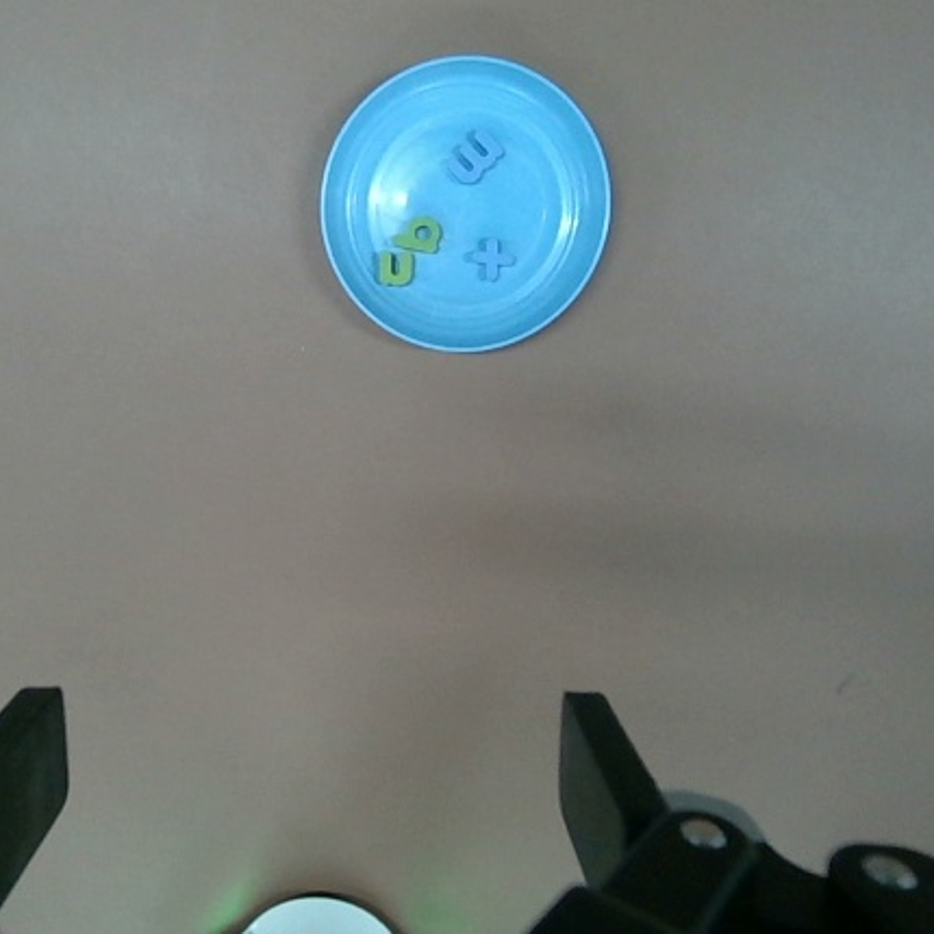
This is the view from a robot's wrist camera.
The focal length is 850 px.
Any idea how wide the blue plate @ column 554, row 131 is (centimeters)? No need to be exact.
20 cm

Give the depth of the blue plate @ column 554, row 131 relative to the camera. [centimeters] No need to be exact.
58 cm

